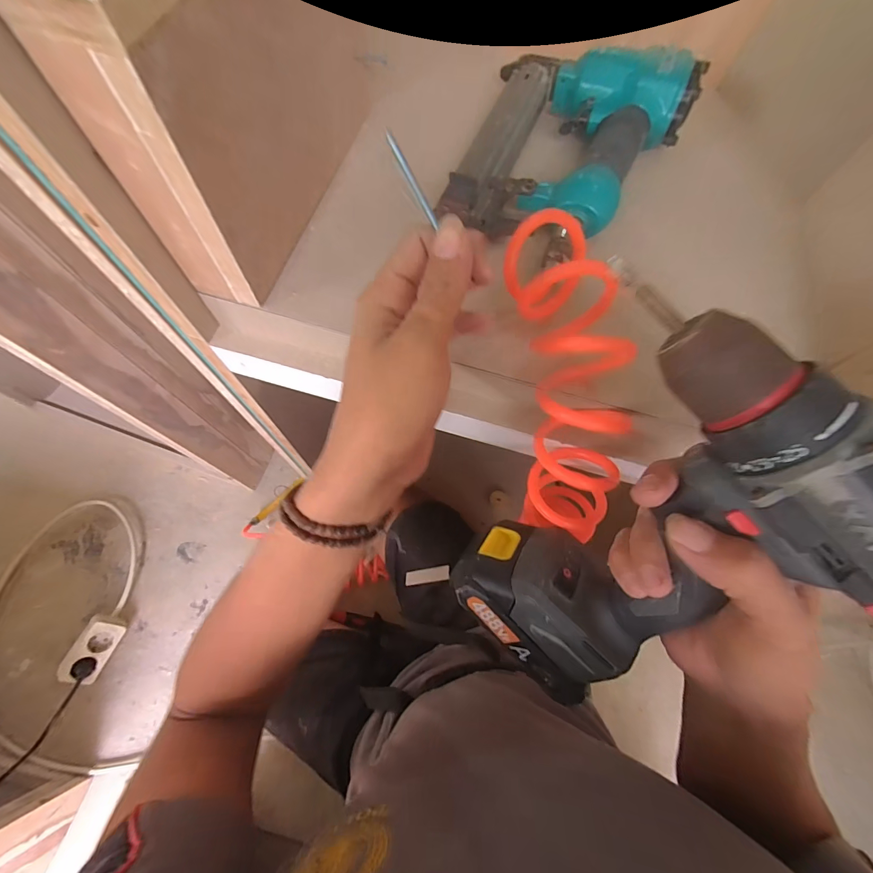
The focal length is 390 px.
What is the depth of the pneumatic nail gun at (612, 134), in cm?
31.3
